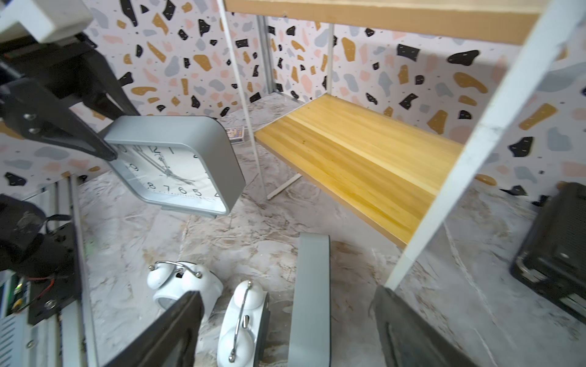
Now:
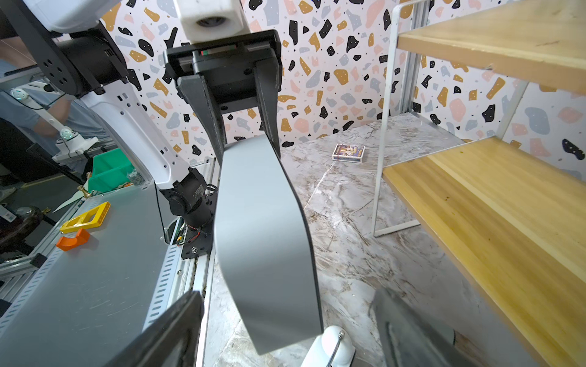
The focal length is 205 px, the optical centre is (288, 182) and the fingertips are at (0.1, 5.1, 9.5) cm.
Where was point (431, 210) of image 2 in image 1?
[295, 154]
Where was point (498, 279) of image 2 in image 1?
[340, 182]
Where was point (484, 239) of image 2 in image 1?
[329, 160]
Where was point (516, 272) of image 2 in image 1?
[349, 174]
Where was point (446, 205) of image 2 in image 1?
[304, 146]
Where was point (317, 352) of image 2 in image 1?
[232, 310]
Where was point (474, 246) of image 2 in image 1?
[324, 167]
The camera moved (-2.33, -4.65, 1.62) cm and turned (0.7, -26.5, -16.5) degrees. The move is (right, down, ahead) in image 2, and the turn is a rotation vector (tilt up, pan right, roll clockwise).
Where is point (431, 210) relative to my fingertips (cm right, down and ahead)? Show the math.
Match in image 1: (295, 154)
Lens distortion: small, but non-square pixels can throw off triangulation
Depth by eye ≈ 26.0 cm
Right of the camera ≈ 18.1 cm
Down from the camera ≈ 3.4 cm
From the fingertips = (right, down, depth) - fingertips = (18.1, 3.4, 26.0) - (0.1, 5.1, 9.5) = (18.0, -1.7, 16.5) cm
Between the fingers? no
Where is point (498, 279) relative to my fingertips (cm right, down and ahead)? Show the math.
Match in image 1: (340, 182)
Lens distortion: small, but non-square pixels can throw off triangulation
Depth by eye ≈ 19.4 cm
Right of the camera ≈ 19.9 cm
Down from the camera ≈ 8.5 cm
From the fingertips = (right, down, depth) - fingertips = (19.9, 8.5, 19.4) - (0.1, 5.1, 9.5) = (19.8, 3.4, 9.9) cm
Between the fingers? no
